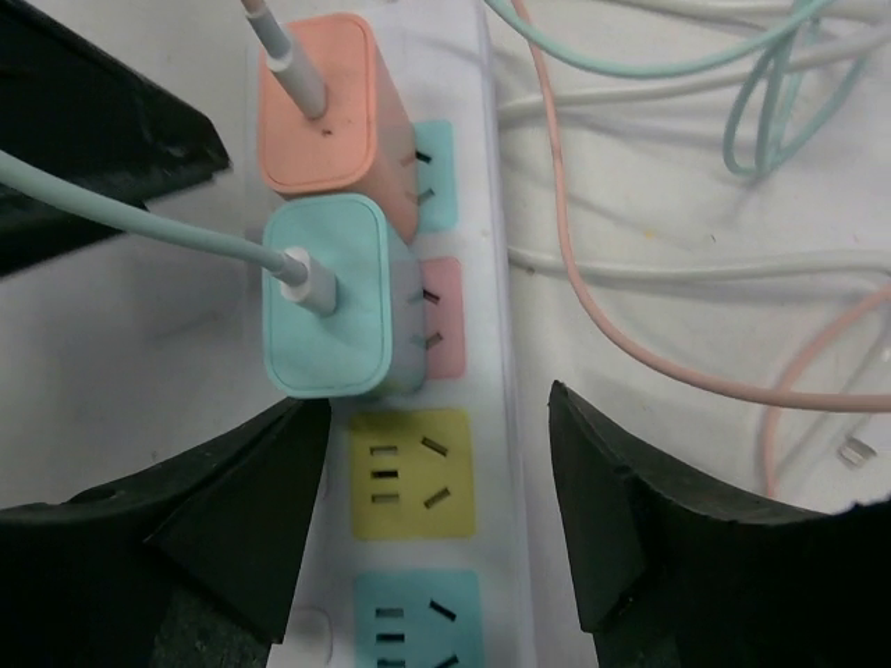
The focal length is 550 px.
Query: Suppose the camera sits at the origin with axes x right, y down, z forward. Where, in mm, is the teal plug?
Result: (-18, 3, 109)
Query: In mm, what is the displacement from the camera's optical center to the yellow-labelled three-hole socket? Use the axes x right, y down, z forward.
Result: (-13, 34, 146)
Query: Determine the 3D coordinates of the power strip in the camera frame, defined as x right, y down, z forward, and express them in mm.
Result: (-11, 62, 142)
